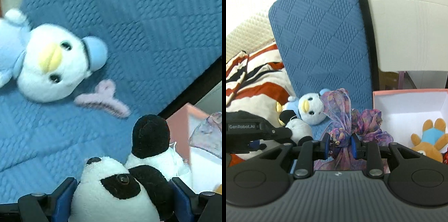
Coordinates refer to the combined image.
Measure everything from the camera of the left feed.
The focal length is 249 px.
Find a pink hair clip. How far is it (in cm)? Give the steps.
Location: (105, 98)
Edge pixels: (101, 109), (110, 79)
Size in the image = sqrt((110 - 101)^2 + (109 - 79)^2) = 31 px
Actual size: about 6.1 cm
Depth = focal length * actual size / size in the image = 249 * 6.1 / 31 = 49.0 cm
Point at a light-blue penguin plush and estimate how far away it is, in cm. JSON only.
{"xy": [40, 60], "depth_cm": 34.8}
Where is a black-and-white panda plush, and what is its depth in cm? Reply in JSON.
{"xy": [116, 205], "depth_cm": 12.2}
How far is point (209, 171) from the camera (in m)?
0.584
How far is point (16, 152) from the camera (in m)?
0.365
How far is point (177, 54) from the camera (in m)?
0.421
